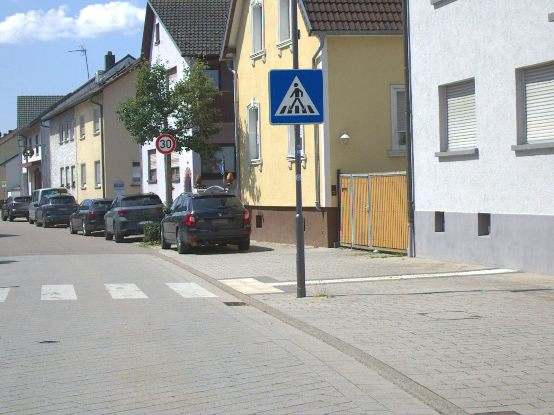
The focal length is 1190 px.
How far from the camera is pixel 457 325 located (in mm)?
12605

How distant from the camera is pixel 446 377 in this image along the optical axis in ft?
30.4

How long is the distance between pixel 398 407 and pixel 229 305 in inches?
305

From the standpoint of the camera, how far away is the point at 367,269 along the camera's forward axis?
21.4 m

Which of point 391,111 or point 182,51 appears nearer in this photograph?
point 391,111

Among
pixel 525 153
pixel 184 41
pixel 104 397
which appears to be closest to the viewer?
pixel 104 397

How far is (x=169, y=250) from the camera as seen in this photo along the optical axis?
3097 centimetres

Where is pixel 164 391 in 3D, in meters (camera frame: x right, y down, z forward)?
(-0.84, 1.37, 8.89)

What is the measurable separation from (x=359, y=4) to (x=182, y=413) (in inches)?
860

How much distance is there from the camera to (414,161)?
28.8 m

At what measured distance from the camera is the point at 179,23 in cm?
4428

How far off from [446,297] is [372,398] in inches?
286

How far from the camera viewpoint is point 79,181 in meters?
72.7

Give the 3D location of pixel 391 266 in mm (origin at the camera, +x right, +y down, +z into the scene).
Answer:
(2105, 1081, 21879)

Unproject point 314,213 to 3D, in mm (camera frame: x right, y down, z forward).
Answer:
(950, 158, 30150)

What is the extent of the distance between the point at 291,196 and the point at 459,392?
2313 centimetres

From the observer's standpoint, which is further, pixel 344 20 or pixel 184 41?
pixel 184 41

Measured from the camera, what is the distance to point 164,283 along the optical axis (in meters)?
20.0

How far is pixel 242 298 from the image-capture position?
16.8 metres

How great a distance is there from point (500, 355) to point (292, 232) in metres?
21.4

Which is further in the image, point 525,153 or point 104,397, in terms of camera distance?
point 525,153

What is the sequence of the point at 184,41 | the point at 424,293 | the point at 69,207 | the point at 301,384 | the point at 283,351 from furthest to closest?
the point at 69,207
the point at 184,41
the point at 424,293
the point at 283,351
the point at 301,384

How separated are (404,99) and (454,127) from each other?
629 cm
